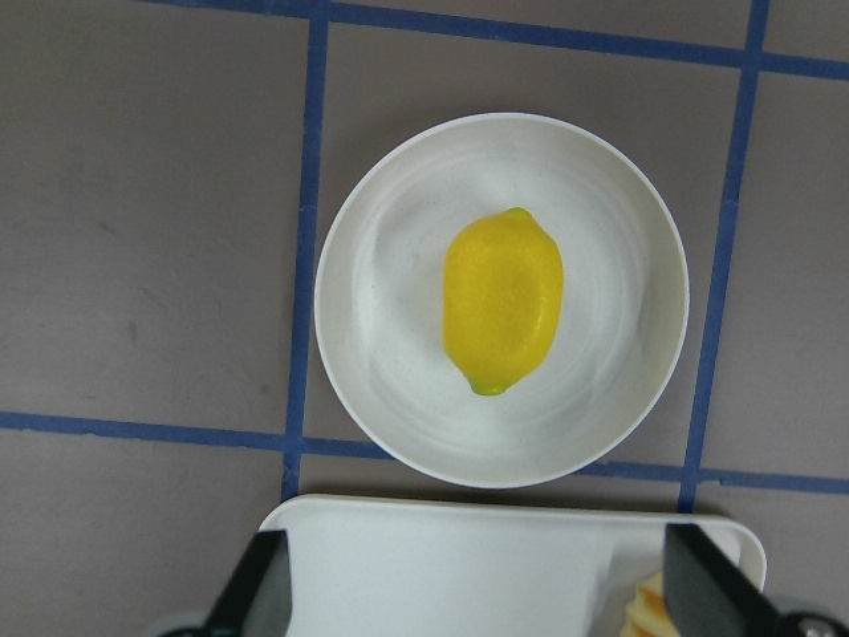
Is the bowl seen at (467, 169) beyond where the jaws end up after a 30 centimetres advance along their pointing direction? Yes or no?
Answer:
no
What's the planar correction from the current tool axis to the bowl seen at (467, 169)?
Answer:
0.9 centimetres to the right / 11.8 centimetres up
